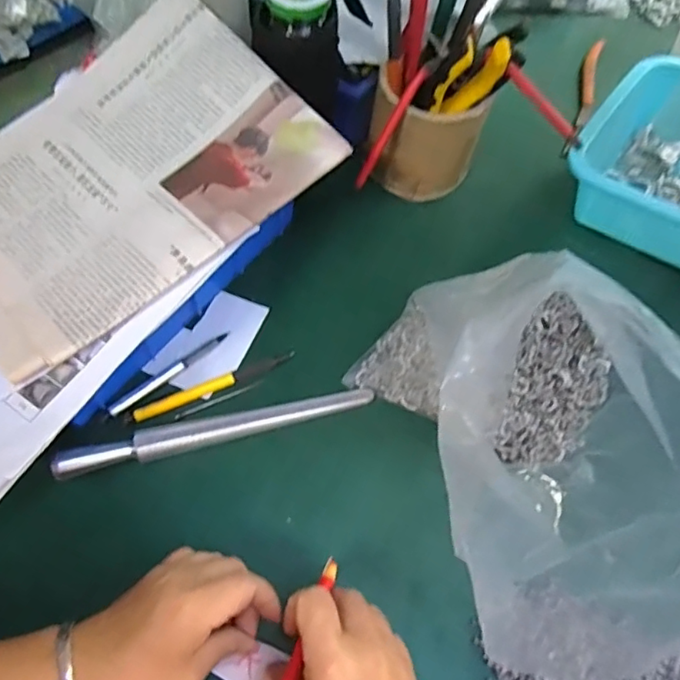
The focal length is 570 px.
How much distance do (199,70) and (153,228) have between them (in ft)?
0.46

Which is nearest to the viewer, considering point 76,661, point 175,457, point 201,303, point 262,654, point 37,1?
point 76,661

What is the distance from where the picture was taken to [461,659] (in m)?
0.36

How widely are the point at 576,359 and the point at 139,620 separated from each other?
1.225 feet

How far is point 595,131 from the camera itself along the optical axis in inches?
20.89

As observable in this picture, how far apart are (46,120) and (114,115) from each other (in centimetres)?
5.6

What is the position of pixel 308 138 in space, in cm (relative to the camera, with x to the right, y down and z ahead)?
(-2.5, -14.7, 43.3)

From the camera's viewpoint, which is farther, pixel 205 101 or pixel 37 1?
pixel 37 1

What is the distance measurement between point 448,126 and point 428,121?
19 mm

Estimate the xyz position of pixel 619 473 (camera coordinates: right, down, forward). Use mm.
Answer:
(184, 91, 397)

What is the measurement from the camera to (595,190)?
21.06 inches

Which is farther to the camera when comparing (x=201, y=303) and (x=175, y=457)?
(x=201, y=303)

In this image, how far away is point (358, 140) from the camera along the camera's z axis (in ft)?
1.82

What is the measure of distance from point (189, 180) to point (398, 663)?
0.35 metres

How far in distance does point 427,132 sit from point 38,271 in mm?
338

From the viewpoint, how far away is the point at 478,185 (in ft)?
1.95

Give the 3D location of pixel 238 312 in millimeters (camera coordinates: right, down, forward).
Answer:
(-88, -22, 486)

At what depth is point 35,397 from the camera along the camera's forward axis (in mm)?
340

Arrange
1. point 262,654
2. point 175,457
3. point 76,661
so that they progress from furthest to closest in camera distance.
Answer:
point 175,457 → point 262,654 → point 76,661

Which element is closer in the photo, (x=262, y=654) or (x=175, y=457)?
(x=262, y=654)

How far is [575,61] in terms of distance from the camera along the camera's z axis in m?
0.70

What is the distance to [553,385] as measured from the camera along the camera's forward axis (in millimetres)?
463

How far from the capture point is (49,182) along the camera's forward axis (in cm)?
41.5
